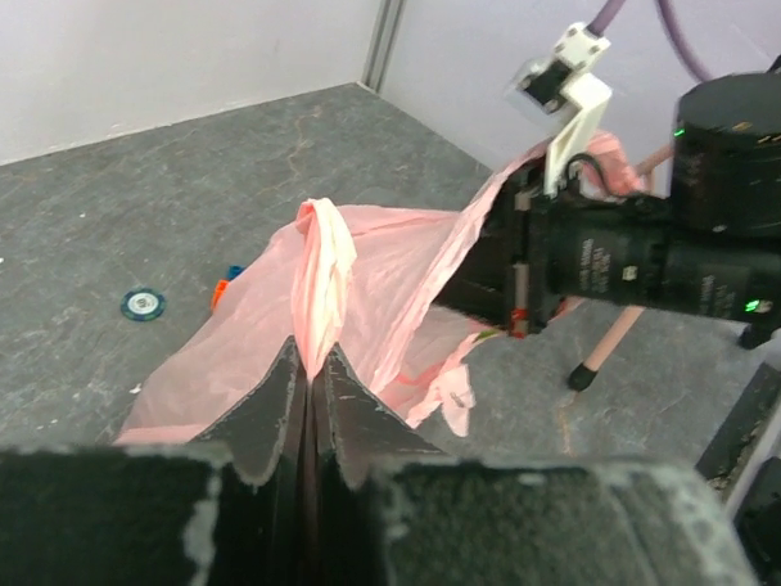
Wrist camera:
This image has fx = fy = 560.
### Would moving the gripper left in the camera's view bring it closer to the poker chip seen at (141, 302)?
Yes

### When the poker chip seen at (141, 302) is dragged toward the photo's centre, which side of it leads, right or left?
Right

